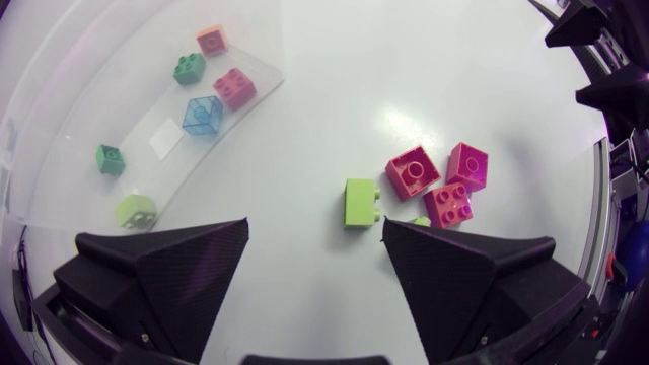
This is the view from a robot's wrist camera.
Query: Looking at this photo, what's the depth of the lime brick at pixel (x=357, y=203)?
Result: Looks like 0.148 m.
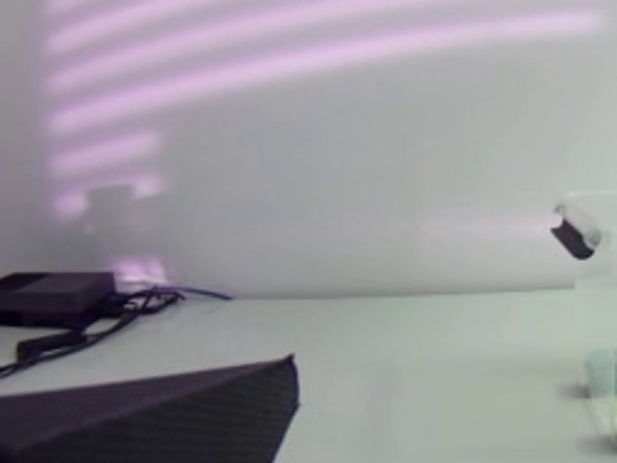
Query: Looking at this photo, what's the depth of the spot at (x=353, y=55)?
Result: Looks like 0.766 m.
